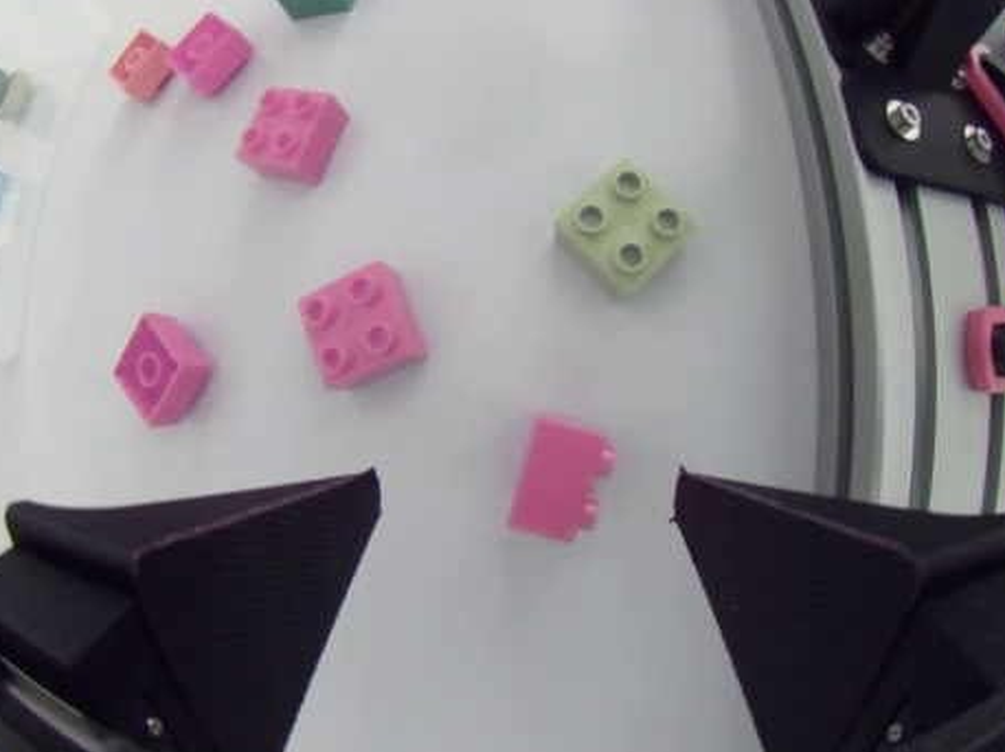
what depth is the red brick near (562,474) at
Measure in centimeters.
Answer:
12.9 centimeters.
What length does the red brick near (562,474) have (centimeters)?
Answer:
3.2 centimeters.
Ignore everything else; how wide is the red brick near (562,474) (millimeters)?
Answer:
21 millimeters.
